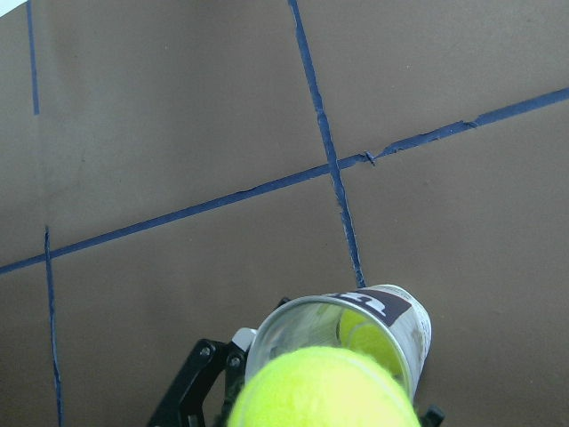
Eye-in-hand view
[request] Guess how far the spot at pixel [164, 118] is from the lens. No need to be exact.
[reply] 506 mm.
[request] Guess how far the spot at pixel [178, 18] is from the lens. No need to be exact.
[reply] 518 mm.
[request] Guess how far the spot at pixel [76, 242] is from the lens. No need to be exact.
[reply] 536 mm.
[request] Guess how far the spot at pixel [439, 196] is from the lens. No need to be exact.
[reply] 378 mm.
